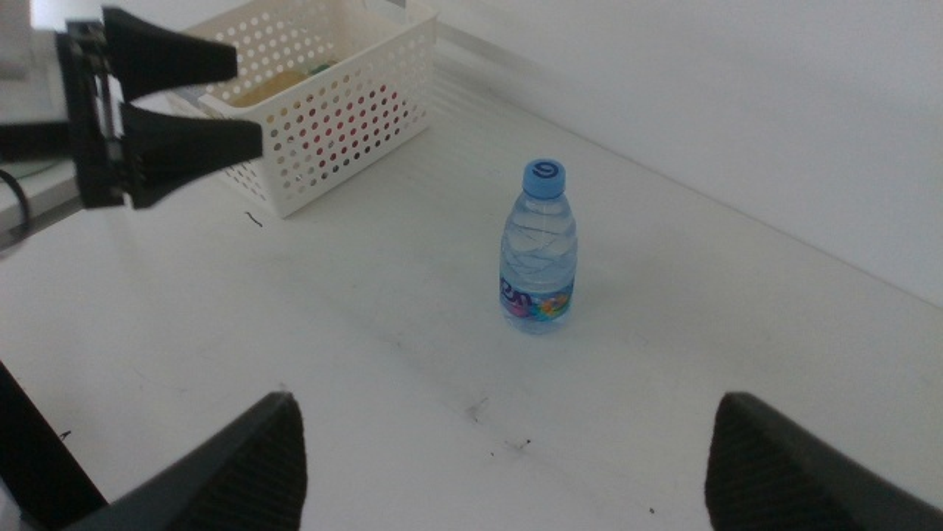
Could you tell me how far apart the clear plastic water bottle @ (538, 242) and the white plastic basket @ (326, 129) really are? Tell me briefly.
About 27.5 cm apart.
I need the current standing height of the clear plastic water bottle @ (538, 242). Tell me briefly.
It stands 17.3 cm high.
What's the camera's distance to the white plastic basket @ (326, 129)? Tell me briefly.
Maybe 66.9 cm.
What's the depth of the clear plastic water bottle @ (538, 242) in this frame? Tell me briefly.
It's 51.8 cm away.
